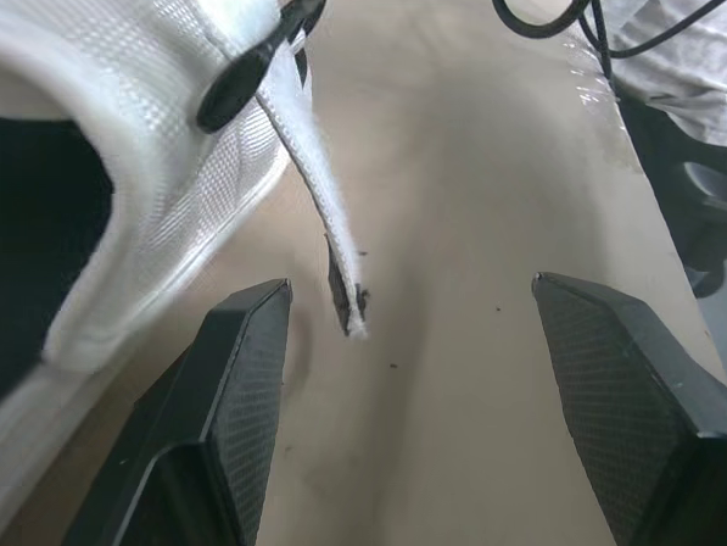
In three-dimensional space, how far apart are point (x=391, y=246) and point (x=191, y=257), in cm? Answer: about 7.5 cm
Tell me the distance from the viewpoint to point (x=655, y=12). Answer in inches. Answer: about 27.5 in
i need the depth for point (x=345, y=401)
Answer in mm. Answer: about 134 mm
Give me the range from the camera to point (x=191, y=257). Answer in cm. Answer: about 13.2 cm
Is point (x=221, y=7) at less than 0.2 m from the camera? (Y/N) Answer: Y
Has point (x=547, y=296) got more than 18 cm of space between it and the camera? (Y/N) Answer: N
